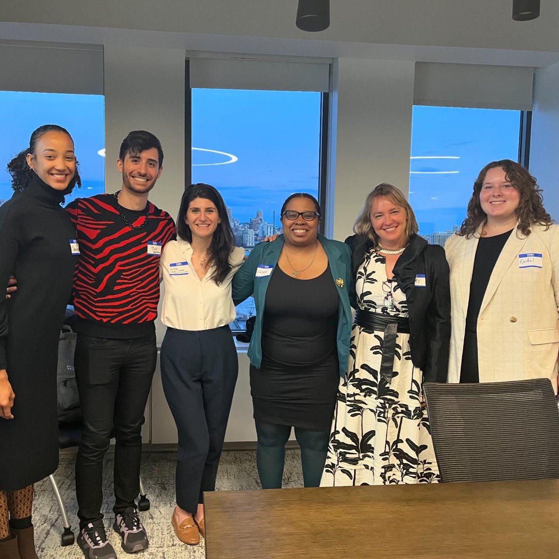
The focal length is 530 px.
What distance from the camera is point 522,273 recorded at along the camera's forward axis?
2352 mm

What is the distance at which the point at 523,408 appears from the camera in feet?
5.43

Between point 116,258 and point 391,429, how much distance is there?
4.79 feet

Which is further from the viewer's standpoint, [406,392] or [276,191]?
[276,191]

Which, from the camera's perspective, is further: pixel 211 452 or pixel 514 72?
pixel 514 72

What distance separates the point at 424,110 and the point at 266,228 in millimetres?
1524

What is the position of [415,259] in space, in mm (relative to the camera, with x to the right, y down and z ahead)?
(610, -91, 2359)

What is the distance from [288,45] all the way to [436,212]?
171cm

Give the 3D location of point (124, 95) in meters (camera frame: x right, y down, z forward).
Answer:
(-1.03, -1.22, 3.48)

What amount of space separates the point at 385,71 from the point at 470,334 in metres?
2.16

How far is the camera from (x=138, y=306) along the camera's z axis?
95.1 inches

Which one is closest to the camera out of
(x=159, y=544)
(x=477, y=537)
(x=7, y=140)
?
(x=477, y=537)

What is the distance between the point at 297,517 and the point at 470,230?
177 centimetres

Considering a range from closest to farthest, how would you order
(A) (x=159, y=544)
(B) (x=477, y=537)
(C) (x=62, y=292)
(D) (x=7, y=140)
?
1. (B) (x=477, y=537)
2. (C) (x=62, y=292)
3. (A) (x=159, y=544)
4. (D) (x=7, y=140)

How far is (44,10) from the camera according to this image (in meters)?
3.05

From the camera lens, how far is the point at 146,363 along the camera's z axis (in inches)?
99.3

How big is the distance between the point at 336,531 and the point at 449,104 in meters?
3.59

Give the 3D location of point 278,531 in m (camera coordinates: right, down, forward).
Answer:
(0.00, 0.57, 1.19)

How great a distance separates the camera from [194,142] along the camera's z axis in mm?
3814

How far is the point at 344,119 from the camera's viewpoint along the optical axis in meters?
3.72

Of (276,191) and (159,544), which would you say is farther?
(276,191)

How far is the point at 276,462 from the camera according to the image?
2568 mm

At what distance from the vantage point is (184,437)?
256 centimetres
